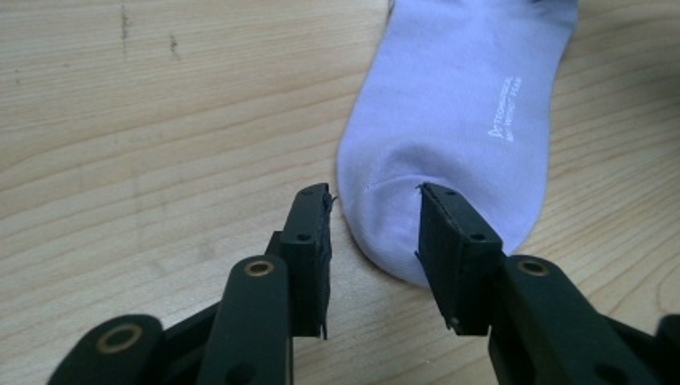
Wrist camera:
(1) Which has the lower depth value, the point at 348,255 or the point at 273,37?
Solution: the point at 348,255
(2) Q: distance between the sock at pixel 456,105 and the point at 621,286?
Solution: 91 mm
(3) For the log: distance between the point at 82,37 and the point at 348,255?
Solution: 155 mm
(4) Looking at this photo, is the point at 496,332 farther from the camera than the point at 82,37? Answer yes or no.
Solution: no
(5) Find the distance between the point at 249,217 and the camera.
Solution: 126 mm
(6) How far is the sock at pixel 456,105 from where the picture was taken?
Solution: 149 mm
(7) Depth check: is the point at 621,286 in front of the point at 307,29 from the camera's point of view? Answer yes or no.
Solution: yes
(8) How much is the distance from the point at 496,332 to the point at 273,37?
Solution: 152 mm
